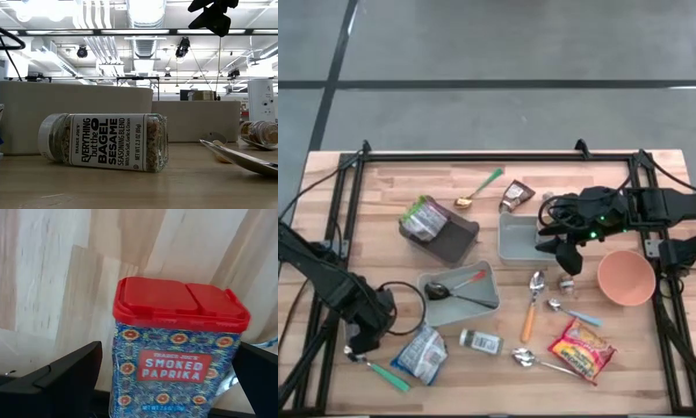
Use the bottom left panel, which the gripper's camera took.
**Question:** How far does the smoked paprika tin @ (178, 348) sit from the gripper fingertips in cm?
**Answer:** 2.1

